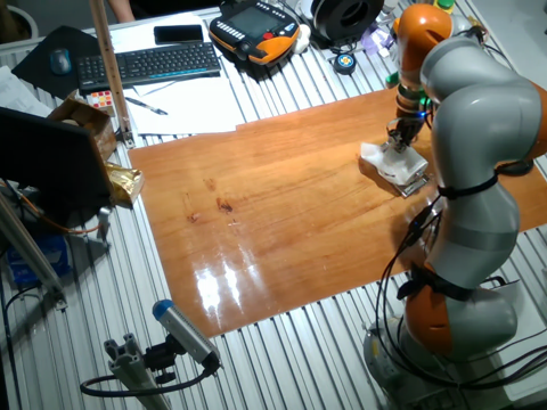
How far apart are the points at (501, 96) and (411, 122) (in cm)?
52.5
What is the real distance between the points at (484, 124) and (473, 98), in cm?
4.9
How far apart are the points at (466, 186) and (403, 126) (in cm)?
54.1
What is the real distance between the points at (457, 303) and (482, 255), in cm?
10.0
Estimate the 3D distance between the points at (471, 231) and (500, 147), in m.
0.156
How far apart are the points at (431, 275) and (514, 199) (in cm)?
19.9
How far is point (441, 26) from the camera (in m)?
1.145
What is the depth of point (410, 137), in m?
1.480
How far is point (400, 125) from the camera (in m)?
1.407
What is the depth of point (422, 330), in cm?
97.4
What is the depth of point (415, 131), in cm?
144.4
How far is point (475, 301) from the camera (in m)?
0.974
